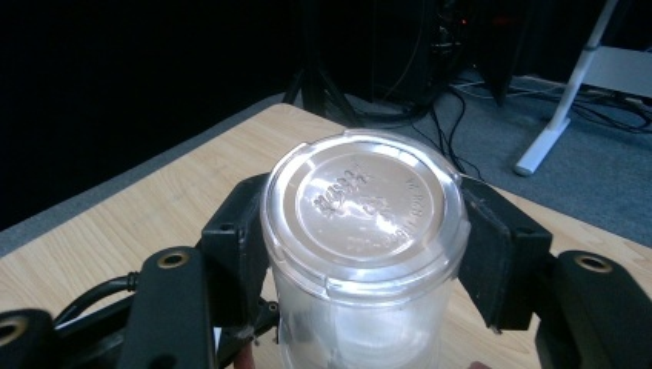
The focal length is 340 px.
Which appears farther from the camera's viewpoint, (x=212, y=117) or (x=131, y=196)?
(x=212, y=117)

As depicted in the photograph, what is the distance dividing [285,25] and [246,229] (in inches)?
59.29

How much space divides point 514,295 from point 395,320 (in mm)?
27

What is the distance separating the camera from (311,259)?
0.244 feet

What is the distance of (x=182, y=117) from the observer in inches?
46.43

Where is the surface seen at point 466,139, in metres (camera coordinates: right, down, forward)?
(0.654, -0.207, 1.542)

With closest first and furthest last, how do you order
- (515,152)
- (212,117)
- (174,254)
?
(174,254)
(212,117)
(515,152)

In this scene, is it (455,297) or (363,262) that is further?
(455,297)

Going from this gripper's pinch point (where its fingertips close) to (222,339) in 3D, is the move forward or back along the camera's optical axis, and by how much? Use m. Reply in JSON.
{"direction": "forward", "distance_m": 0.070}

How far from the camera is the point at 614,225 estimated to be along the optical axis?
1119 mm

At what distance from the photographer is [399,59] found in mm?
1485

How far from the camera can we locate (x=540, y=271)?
0.071 metres

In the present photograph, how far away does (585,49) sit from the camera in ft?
4.121

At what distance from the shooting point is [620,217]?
114.1 centimetres

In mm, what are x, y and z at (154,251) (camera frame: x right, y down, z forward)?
(-201, 80, 392)

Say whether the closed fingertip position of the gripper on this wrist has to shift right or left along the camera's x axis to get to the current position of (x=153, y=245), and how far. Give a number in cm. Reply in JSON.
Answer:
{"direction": "left", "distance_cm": 21.5}

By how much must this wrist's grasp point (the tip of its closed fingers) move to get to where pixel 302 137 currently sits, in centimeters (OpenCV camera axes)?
(-4.7, -8.3, 43.8)

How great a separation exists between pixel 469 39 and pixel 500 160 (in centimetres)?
78.8

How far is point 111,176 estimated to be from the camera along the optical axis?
1073 mm

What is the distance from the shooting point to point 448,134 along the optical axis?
5.192 ft

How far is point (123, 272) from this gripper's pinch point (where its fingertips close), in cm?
36.1

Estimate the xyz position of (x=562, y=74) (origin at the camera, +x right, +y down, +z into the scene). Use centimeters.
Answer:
(128.2, -59.3, 179.5)

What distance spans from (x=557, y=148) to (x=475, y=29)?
788mm

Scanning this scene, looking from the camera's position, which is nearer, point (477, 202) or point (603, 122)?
point (477, 202)

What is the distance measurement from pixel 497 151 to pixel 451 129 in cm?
24.2

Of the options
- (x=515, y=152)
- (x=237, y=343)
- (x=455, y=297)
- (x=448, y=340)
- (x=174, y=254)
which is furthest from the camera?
(x=515, y=152)

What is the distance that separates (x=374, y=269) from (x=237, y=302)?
0.104 feet
